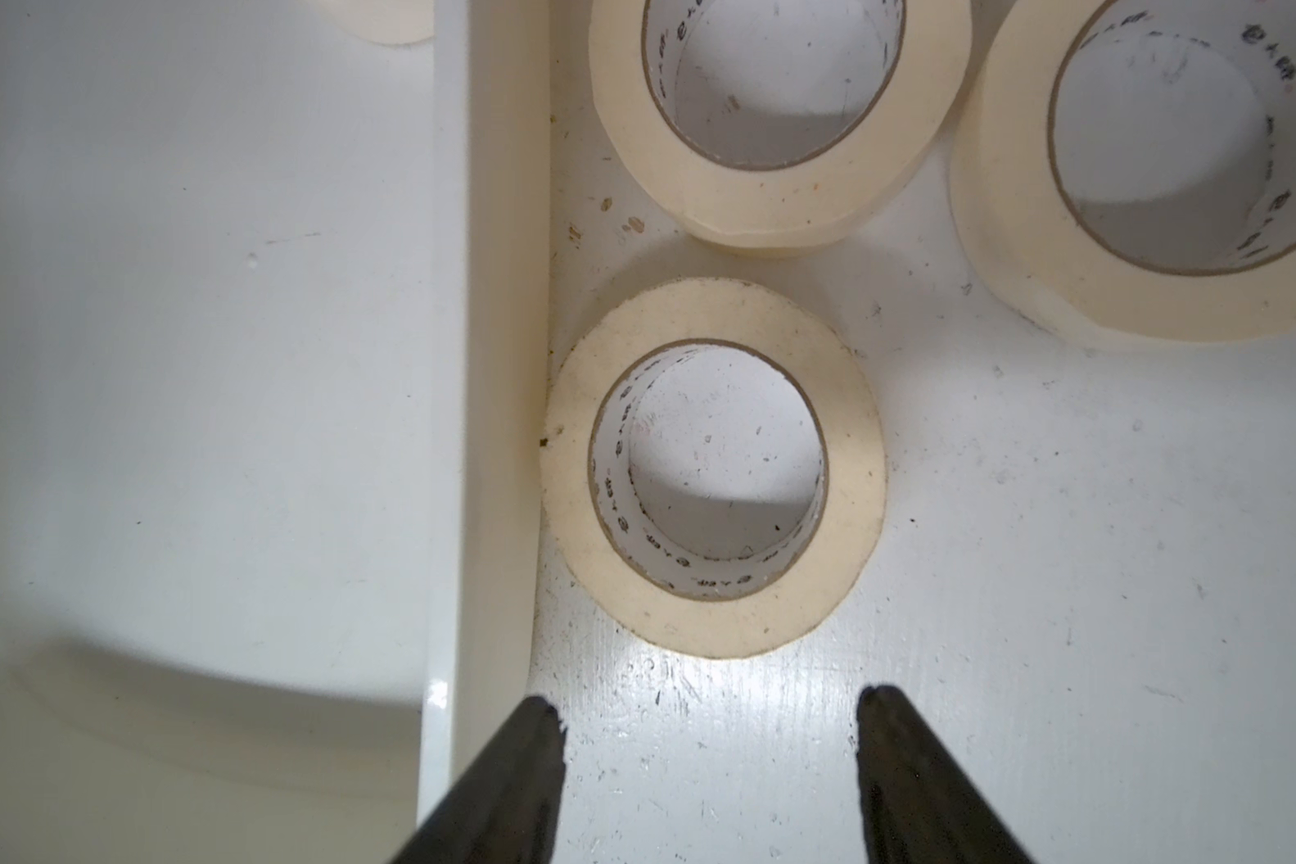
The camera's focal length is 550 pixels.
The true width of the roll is 11 cm.
